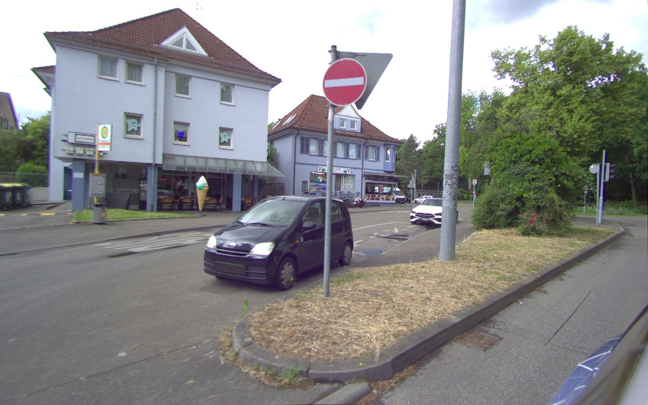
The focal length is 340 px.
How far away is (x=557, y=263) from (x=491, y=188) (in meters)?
7.30

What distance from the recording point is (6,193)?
17.9 m

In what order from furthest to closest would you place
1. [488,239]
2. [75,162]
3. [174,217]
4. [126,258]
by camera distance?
[75,162] > [174,217] > [488,239] > [126,258]

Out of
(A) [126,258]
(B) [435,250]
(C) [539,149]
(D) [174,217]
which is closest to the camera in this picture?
(A) [126,258]

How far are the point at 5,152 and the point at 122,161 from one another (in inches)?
1038

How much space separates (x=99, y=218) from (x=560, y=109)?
22.9 meters

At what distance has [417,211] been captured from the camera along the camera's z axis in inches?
705

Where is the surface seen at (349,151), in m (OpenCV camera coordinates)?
(3.16, -4.86, 35.66)

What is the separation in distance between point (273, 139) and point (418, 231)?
25.5m

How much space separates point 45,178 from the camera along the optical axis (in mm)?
27448

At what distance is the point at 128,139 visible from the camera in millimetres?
18839

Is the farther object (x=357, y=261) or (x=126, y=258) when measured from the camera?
(x=357, y=261)

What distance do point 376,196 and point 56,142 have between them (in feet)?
94.0

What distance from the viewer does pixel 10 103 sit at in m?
42.9

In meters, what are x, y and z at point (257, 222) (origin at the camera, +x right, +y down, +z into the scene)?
(-1.08, 0.40, 5.80)

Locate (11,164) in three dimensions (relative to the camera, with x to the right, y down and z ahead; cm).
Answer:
(-3350, -361, 3649)

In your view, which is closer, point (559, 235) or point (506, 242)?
point (506, 242)

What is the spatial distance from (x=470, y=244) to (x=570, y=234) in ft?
15.4

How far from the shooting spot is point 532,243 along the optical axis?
923 centimetres

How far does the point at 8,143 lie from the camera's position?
36.3m

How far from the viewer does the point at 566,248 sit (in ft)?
28.8

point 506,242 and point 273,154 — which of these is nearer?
point 506,242

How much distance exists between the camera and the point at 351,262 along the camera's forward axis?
36.6 m
